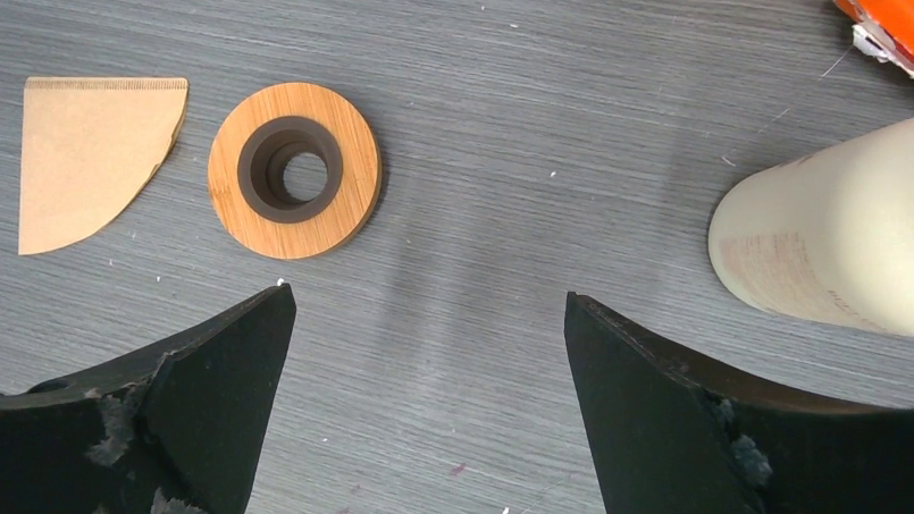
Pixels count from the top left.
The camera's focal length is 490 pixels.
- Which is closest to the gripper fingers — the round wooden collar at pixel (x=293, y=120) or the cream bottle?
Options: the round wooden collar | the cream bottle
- the cream bottle
